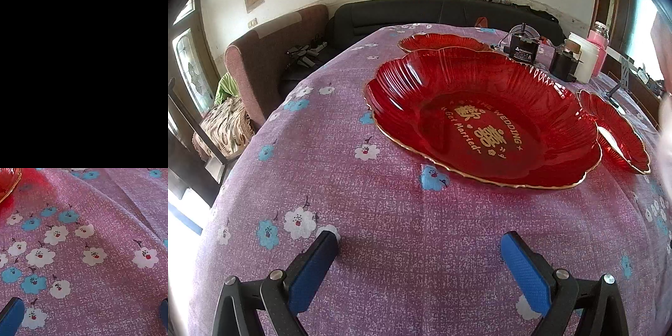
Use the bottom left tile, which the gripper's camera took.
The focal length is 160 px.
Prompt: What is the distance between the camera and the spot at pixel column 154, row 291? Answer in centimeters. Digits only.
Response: 11.6

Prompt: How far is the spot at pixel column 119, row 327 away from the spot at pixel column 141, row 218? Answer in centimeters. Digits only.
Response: 11.0

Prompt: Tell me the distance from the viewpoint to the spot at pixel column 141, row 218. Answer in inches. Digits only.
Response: 6.3

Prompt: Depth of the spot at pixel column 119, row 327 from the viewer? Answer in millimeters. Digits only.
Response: 106

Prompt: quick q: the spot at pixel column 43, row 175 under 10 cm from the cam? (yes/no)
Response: No.

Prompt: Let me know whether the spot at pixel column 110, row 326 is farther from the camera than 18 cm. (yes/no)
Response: No.

